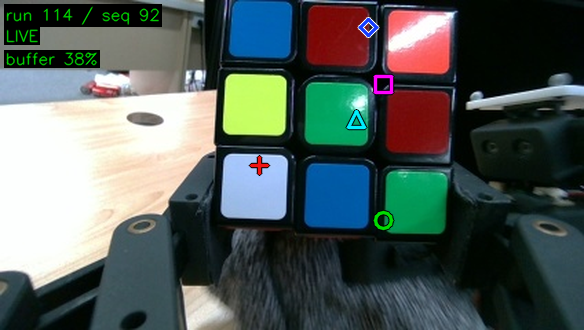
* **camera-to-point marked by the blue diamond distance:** 7.5 cm
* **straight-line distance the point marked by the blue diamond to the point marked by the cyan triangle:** 2.3 cm
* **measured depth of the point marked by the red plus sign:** 7.6 cm
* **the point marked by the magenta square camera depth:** 7.8 cm
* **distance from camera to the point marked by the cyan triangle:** 7.6 cm
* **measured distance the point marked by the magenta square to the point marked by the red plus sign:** 3.9 cm
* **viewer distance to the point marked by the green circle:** 7.4 cm
